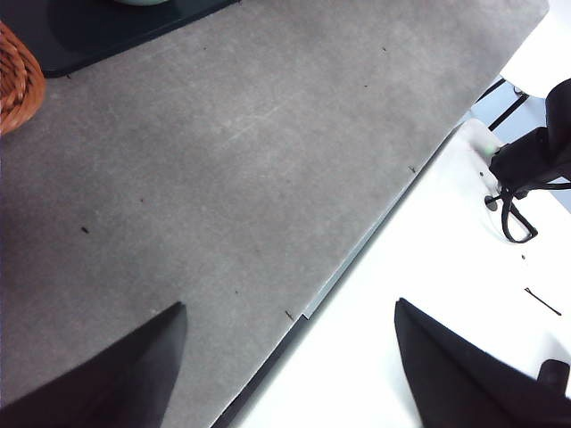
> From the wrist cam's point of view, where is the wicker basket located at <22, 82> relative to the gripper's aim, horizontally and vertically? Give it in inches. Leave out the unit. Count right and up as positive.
(-6.0, 2.4)
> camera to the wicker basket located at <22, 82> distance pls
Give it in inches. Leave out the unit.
8.9
